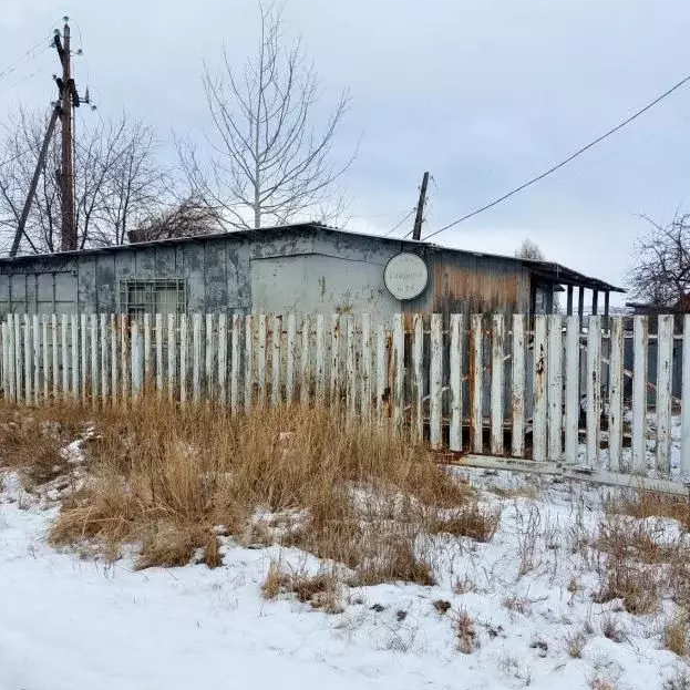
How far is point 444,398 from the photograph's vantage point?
25.8 ft

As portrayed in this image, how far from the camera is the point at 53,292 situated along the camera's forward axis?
425 inches

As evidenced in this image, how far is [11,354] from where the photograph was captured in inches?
364

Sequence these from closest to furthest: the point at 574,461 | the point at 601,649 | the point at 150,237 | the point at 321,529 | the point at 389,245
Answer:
the point at 601,649, the point at 321,529, the point at 574,461, the point at 389,245, the point at 150,237

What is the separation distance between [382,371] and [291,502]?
95.5 inches

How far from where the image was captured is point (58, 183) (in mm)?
18220

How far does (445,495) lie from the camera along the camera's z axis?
4.52m

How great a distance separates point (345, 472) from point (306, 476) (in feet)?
1.68

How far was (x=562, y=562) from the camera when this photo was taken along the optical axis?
339 cm

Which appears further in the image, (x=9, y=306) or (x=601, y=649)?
(x=9, y=306)

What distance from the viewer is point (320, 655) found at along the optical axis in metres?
2.43

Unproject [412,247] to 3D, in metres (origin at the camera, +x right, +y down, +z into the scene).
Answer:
(1.02, -1.47, 8.67)

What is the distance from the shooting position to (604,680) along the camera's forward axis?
7.55 feet

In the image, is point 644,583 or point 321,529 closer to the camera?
point 644,583

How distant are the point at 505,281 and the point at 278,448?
6.18 meters

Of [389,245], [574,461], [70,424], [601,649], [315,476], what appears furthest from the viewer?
[389,245]

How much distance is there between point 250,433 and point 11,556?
2183 mm

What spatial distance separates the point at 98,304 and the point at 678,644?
33.2 ft

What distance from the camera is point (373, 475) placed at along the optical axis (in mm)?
4749

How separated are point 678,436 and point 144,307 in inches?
343

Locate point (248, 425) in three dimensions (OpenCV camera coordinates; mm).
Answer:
(-953, 800, 5538)

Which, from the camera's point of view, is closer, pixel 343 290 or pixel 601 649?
pixel 601 649

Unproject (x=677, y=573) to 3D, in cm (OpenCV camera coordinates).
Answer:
(184, 127, 314)
